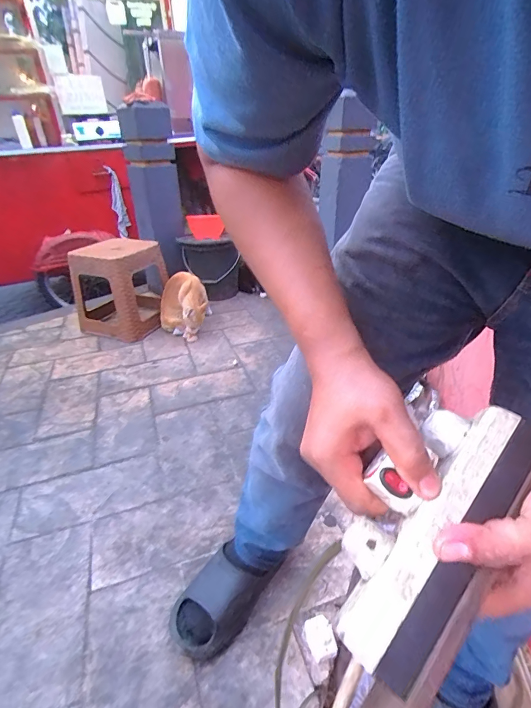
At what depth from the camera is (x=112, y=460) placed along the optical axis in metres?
1.083

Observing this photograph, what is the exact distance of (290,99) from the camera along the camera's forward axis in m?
0.260

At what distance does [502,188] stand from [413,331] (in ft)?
0.637

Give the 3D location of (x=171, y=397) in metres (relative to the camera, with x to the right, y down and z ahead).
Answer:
(-0.328, 0.151, 1.340)

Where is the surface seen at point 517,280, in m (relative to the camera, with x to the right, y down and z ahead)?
(0.246, -0.071, 0.374)

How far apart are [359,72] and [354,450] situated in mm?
239

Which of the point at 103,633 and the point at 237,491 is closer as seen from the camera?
the point at 103,633

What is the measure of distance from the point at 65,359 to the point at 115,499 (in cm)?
89.2

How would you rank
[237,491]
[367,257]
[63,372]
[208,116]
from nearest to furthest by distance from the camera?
1. [208,116]
2. [367,257]
3. [237,491]
4. [63,372]

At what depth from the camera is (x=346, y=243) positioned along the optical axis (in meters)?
0.436

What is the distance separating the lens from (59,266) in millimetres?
2535

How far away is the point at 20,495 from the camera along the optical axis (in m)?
0.970

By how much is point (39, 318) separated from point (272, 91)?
2.266 meters

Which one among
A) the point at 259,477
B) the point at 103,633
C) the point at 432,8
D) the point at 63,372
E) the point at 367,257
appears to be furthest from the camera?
the point at 63,372

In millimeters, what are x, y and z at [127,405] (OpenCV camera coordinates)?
(-473, 177, 1315)

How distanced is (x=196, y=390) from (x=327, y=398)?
112.2 centimetres

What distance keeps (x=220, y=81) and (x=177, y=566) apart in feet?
2.758

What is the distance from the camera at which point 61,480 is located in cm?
101.4

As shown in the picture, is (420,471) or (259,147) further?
(259,147)

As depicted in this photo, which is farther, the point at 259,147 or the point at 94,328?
the point at 94,328

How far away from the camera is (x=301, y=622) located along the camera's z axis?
69.0 cm

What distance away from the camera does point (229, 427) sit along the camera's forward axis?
1189 mm

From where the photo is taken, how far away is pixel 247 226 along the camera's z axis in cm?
35.6
